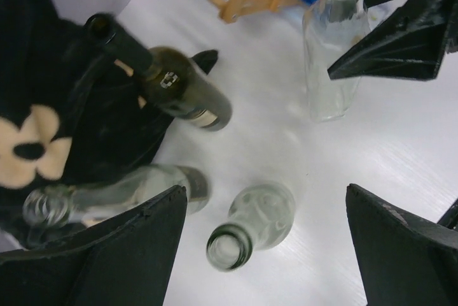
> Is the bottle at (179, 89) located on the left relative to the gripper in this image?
yes
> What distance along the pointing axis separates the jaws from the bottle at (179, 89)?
17.8 centimetres
